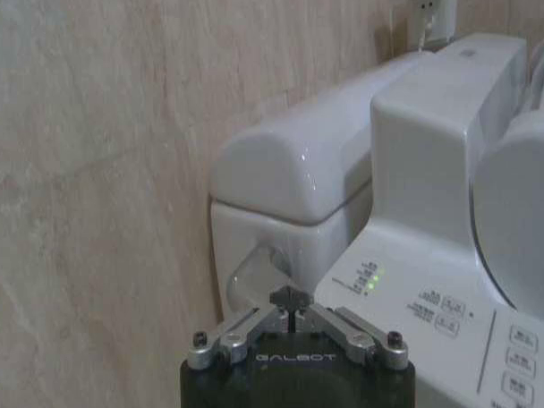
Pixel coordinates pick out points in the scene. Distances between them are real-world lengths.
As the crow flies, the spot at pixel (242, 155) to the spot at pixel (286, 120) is 0.050 m.
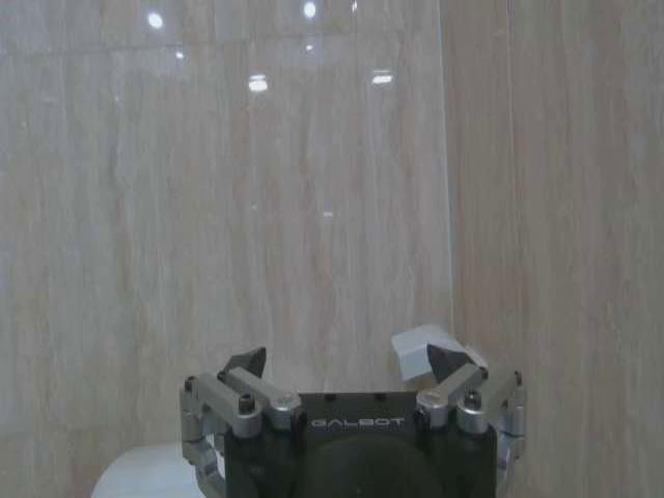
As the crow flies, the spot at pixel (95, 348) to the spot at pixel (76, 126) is 0.349 m.
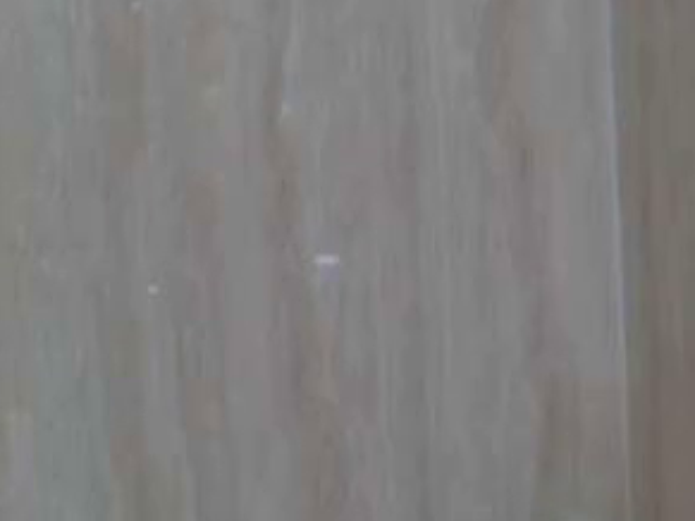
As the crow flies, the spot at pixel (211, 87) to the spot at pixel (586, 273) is 0.350 m.
